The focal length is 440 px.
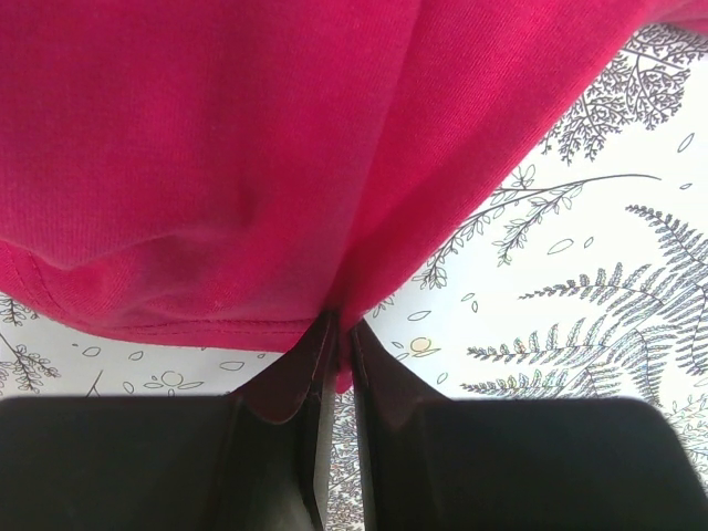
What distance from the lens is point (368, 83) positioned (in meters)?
0.10

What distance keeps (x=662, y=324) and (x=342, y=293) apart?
0.12 meters

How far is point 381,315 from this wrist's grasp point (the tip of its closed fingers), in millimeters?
14

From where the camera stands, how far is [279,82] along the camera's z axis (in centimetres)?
10.4

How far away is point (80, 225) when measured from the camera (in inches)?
4.52

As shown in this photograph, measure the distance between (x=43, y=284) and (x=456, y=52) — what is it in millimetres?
133

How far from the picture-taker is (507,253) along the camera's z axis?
0.14 m

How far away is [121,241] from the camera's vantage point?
119 mm

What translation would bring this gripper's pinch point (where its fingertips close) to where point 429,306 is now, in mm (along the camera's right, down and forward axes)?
(31, -5, 1)

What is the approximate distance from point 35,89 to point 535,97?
0.406 feet

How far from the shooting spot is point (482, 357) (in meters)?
0.17

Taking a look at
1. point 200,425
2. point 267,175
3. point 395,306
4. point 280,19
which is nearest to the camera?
point 200,425

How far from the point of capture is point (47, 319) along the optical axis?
0.14 m

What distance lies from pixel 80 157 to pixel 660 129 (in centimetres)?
15.7

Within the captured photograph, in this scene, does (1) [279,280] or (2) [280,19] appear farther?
(1) [279,280]

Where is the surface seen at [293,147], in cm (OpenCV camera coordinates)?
(-1.3, -3.2, 11.3)

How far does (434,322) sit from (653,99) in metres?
0.09

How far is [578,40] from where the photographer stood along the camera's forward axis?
0.10 meters

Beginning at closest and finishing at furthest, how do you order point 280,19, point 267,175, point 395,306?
point 280,19 < point 267,175 < point 395,306

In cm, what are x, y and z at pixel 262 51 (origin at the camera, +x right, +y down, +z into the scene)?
(-1.9, -5.1, 10.1)

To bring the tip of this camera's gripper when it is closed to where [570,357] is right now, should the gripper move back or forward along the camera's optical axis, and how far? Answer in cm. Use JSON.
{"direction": "forward", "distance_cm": 2.0}

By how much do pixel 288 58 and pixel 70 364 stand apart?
0.436ft

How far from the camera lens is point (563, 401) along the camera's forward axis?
0.03m

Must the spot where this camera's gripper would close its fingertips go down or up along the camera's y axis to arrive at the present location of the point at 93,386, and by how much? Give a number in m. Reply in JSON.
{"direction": "down", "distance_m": 0.026}

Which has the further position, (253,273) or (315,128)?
(253,273)

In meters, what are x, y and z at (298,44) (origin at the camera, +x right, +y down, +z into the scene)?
(-0.011, -0.052, 0.099)
